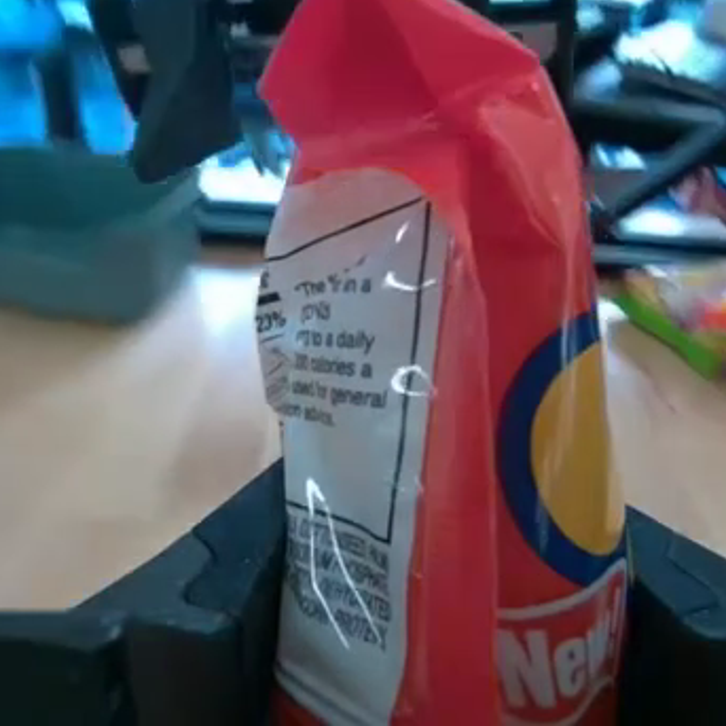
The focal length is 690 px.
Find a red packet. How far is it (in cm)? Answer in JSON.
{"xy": [454, 367], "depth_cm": 6.5}
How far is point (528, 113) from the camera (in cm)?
7.0
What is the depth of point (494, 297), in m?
0.066
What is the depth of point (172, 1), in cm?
25.6
